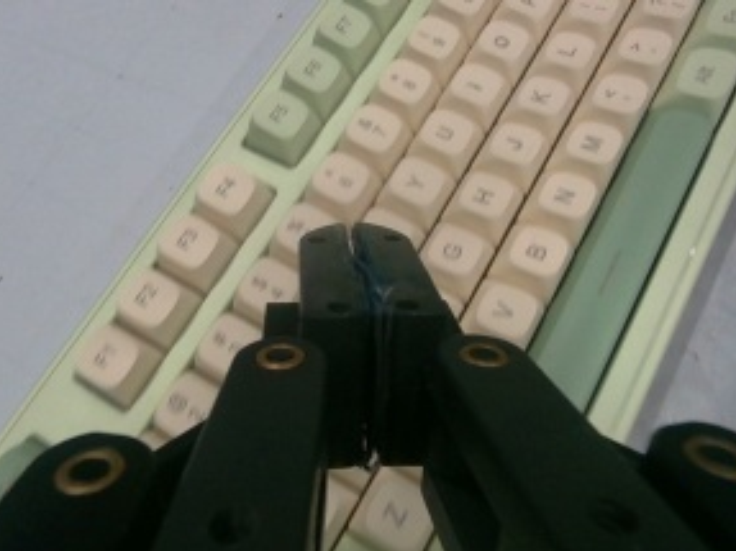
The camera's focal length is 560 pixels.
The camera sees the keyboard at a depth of 15.8 cm.
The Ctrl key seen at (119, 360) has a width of 1.9 cm.
